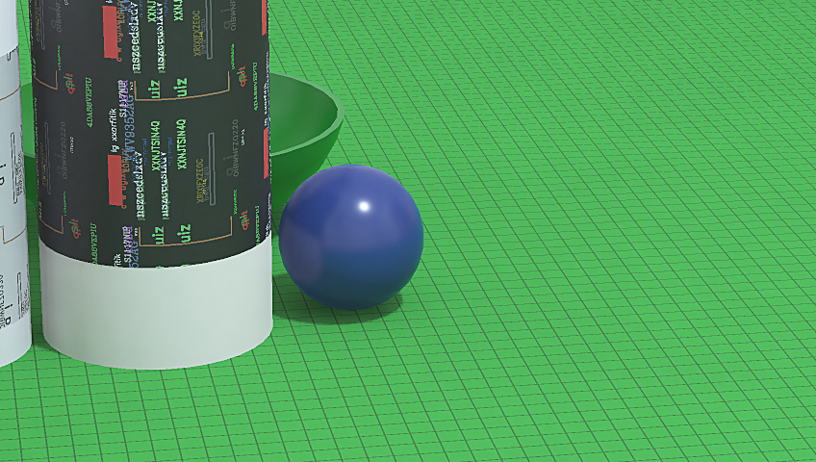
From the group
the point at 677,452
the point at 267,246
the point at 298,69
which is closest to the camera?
the point at 677,452

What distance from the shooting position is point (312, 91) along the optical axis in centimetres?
119.6

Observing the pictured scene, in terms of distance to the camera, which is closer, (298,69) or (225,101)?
(225,101)

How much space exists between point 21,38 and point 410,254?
0.46 meters

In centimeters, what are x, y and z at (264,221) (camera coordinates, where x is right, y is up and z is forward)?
(-5.4, 0.3, 102.5)

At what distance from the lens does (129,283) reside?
39.38 inches

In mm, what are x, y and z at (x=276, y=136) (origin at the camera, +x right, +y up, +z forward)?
(-58, 42, 1206)

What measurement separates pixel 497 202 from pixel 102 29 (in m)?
0.27

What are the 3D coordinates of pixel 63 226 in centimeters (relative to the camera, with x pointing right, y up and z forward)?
(-12.7, 0.2, 100.6)

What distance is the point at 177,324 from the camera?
1.01 meters

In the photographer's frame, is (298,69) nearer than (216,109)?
No

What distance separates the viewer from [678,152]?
4.138 feet

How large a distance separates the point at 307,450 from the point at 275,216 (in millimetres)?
247

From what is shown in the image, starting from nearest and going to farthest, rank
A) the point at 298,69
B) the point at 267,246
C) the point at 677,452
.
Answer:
the point at 677,452 → the point at 267,246 → the point at 298,69

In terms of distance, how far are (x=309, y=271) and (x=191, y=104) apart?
3.82 inches

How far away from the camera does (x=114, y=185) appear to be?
3.243 feet

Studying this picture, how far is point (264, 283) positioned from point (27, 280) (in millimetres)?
88

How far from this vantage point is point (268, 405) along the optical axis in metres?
0.98

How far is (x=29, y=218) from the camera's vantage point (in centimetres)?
117.0

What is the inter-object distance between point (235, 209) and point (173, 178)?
29 millimetres

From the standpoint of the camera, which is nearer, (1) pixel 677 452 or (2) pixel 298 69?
(1) pixel 677 452

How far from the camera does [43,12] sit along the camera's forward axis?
98.4 cm

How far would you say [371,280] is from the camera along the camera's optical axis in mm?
1043
